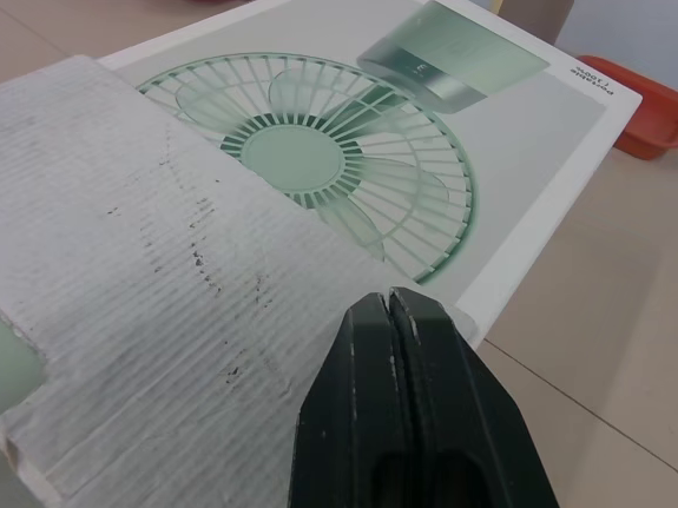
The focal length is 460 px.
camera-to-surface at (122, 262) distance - 10.3 centimetres
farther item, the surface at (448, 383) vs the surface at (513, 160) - The surface at (513, 160)
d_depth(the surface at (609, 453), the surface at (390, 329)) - 12.1 centimetres
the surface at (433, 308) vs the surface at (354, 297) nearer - The surface at (433, 308)
